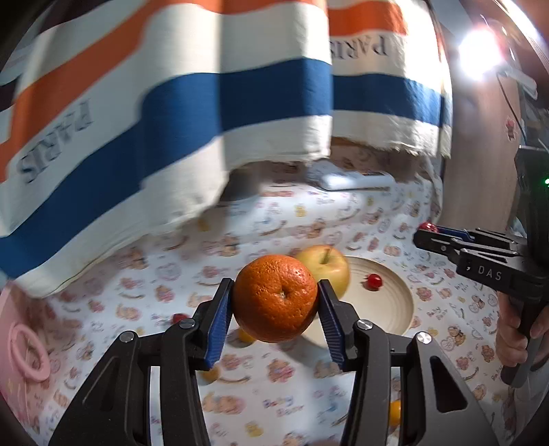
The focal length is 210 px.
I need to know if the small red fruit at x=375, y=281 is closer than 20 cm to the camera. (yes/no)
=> no
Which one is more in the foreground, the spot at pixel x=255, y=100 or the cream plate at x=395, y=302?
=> the spot at pixel x=255, y=100
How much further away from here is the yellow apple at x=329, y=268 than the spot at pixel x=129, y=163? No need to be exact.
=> 9 cm
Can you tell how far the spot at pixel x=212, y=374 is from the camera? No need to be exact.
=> 18 cm
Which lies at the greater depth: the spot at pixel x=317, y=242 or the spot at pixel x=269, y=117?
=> the spot at pixel x=317, y=242
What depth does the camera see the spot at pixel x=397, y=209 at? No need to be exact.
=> 37 cm
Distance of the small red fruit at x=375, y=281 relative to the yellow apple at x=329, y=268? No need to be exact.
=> 11 cm
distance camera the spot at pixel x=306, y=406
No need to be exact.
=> 16 cm
